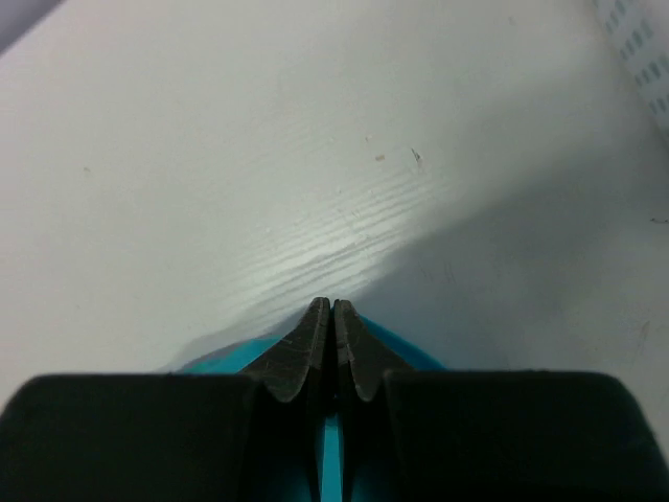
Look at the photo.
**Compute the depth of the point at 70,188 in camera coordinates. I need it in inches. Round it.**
10 inches

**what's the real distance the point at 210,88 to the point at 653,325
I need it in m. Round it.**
0.24 metres

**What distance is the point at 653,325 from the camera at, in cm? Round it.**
17 centimetres

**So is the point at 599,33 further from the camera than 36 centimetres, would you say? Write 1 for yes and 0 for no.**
0

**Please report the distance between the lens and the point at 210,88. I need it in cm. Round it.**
22 centimetres

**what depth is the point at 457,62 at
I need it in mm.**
181 millimetres

